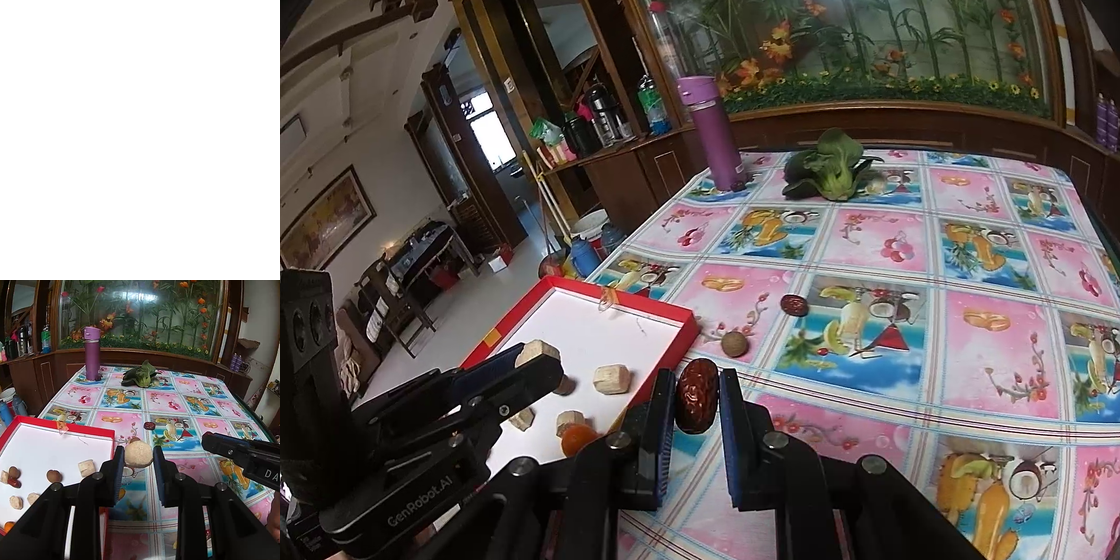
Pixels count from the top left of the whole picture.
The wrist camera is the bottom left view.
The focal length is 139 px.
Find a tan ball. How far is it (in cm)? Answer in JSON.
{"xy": [138, 456], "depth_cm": 11.2}
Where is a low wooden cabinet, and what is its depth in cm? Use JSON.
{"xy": [49, 372], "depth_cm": 122.5}
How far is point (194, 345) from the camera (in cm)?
132.5
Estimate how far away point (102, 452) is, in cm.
26.5
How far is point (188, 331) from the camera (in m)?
1.242
